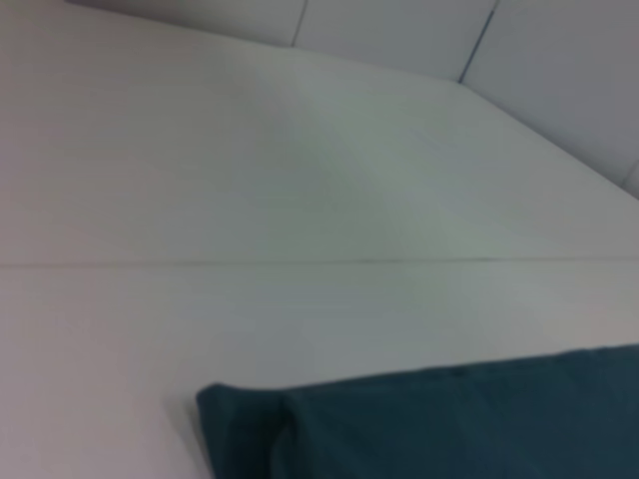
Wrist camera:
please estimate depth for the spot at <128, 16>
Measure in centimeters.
86.1
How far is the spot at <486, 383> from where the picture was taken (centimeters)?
39.4
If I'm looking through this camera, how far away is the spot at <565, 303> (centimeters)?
53.6
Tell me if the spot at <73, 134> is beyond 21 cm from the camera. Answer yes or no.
Yes
